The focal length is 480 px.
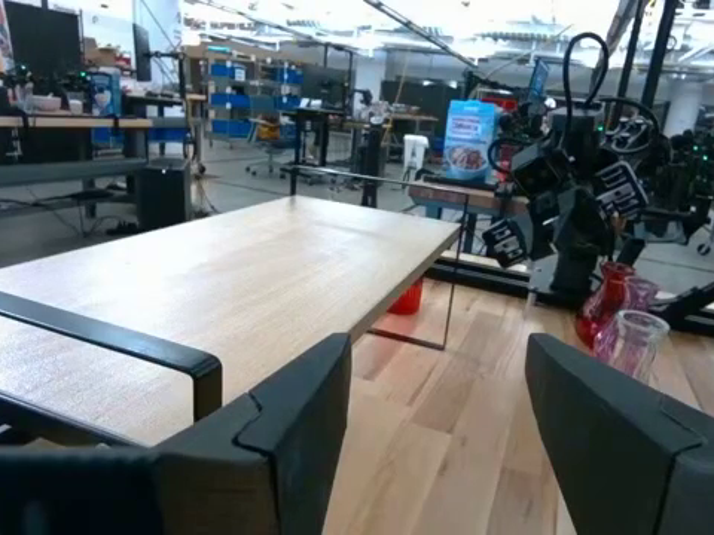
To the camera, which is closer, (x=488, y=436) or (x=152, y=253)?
(x=152, y=253)

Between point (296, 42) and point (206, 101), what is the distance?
0.959 m

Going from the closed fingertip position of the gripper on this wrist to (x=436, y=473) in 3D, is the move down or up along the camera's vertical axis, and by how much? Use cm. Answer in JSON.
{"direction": "down", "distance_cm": 13.4}

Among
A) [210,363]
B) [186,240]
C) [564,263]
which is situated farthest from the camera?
[564,263]

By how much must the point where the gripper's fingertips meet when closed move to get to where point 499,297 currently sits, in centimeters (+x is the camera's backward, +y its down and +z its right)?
(-60.4, 2.6, 19.4)

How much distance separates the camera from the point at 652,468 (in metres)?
0.059

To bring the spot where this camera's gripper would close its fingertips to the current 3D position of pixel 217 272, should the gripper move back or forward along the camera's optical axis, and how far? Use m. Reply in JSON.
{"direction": "forward", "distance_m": 0.198}

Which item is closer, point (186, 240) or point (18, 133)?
point (186, 240)

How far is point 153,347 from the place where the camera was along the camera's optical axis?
142mm

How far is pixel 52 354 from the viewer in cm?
20.0

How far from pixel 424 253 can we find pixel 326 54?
416.3cm

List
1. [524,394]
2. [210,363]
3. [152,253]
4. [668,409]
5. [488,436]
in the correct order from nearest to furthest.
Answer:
[668,409], [210,363], [152,253], [488,436], [524,394]

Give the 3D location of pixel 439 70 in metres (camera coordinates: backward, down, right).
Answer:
(-4.006, -1.655, 0.698)

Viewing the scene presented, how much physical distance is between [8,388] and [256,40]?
4.624 meters

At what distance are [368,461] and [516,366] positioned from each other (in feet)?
0.753

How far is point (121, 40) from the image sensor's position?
3982 millimetres

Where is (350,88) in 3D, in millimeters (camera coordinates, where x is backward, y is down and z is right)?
(-4058, -1498, -48)

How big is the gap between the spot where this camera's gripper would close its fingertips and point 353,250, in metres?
0.270

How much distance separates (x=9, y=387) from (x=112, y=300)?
8.2cm

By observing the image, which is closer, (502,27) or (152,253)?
(152,253)

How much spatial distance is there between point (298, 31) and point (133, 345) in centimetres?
452.3

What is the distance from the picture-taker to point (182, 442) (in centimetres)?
6.3

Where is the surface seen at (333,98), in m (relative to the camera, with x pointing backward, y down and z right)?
(-4.187, -1.450, -0.189)

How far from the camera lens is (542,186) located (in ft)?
1.802

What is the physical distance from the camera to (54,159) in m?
3.072

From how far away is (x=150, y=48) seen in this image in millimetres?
3976

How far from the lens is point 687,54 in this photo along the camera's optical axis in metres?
3.878
